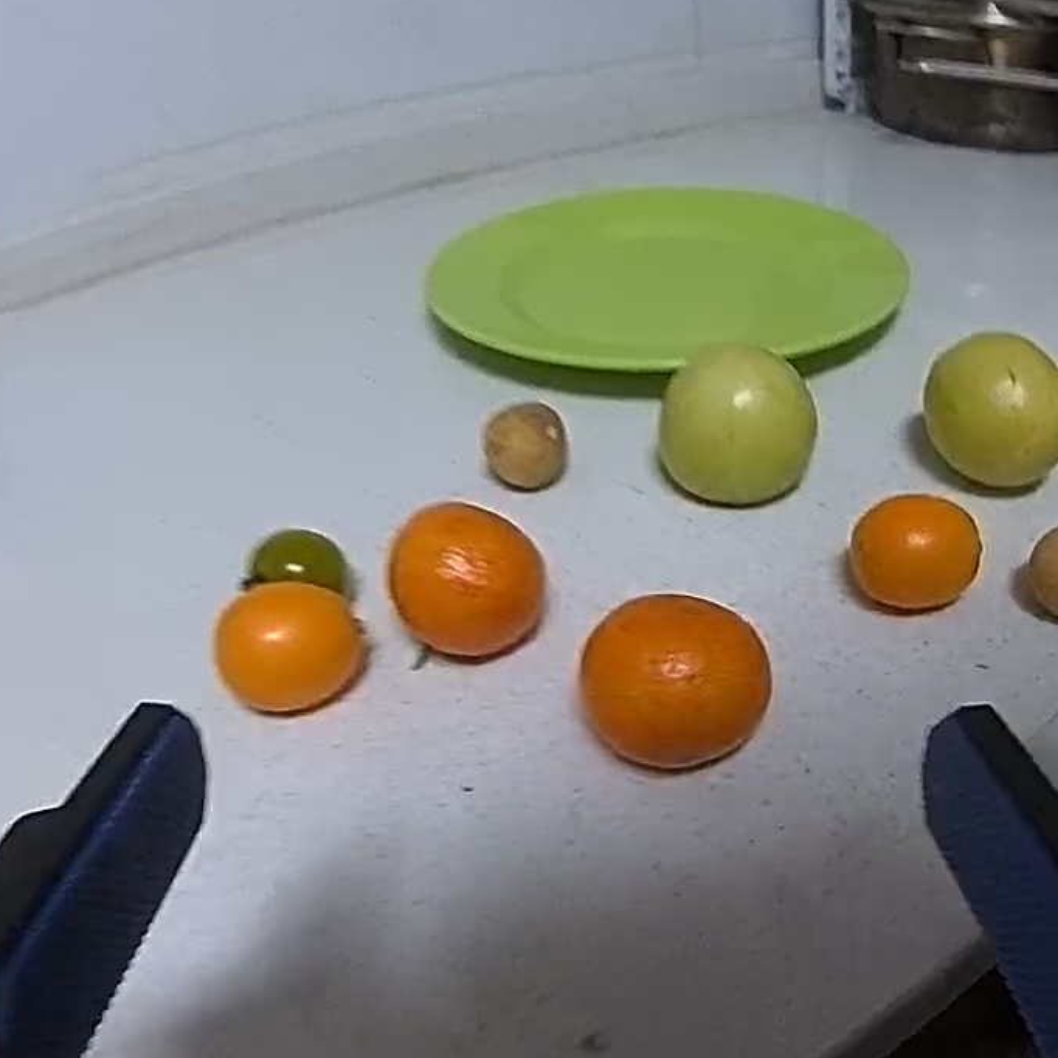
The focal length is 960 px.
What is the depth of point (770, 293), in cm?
42.3
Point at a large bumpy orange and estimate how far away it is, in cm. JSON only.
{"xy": [466, 584], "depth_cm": 22.9}
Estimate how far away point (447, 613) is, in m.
0.229
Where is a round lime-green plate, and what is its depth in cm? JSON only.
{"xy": [638, 275], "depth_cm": 45.6}
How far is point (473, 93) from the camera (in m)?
0.641
